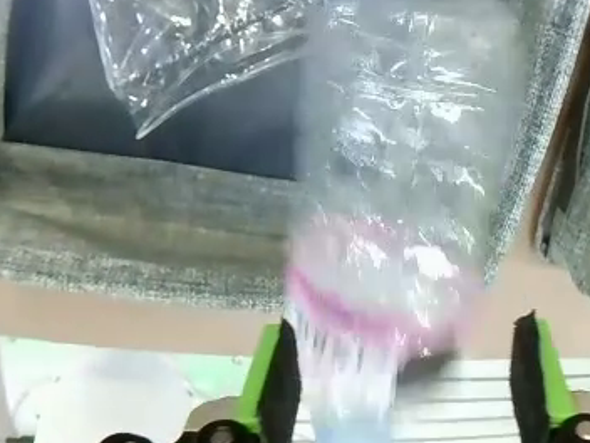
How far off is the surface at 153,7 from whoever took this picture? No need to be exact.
10 inches
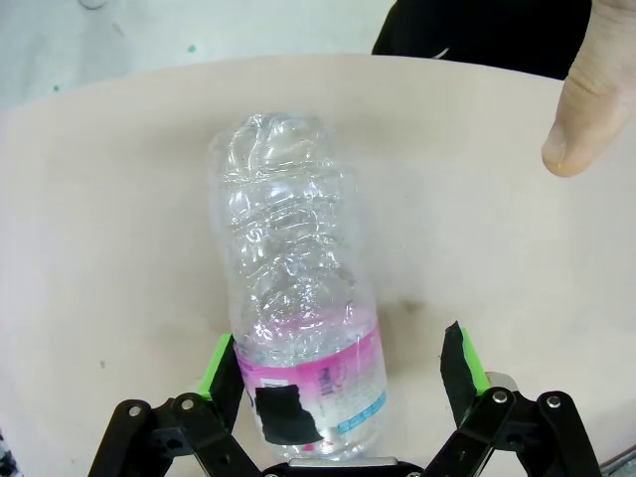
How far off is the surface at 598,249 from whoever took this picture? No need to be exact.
7 inches
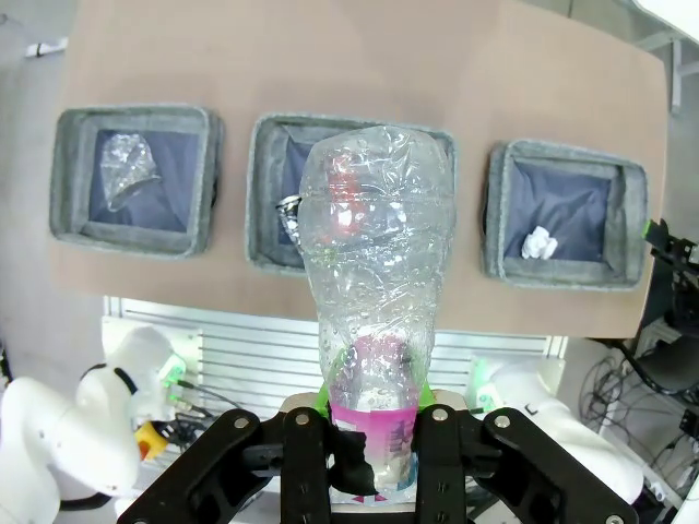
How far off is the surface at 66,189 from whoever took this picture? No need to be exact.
21 inches
